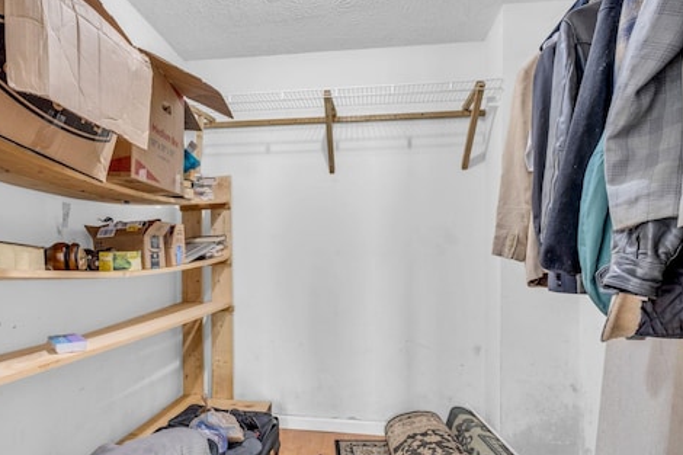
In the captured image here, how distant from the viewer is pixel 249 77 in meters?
2.32

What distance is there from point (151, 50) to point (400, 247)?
1.70 m

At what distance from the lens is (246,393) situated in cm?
221

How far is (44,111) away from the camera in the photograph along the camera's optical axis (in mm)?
837

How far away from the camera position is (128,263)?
128 centimetres

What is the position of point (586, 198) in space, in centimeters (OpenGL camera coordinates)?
(46, 5, -78)

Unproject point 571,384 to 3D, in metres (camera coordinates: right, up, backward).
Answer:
(1.13, -0.79, -1.94)

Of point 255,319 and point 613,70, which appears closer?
point 613,70

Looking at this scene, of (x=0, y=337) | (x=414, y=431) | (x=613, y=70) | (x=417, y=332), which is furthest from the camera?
(x=417, y=332)

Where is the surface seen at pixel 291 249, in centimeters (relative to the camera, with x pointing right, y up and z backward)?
(-31, -14, -225)

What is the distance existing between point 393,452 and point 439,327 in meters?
0.72

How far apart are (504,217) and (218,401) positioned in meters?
1.83

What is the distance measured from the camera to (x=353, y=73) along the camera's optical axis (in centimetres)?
230

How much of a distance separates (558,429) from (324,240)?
5.05 feet

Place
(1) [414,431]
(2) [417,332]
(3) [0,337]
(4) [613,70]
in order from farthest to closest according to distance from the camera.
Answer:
1. (2) [417,332]
2. (1) [414,431]
3. (3) [0,337]
4. (4) [613,70]

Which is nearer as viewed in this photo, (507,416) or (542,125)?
(542,125)

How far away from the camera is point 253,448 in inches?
60.7

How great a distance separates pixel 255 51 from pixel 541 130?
1.79 m

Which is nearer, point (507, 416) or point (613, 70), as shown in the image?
point (613, 70)

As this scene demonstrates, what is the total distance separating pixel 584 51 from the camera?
939 millimetres

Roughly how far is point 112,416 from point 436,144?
2130mm

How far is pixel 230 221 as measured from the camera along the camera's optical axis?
2186 millimetres

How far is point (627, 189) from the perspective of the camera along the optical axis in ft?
2.23
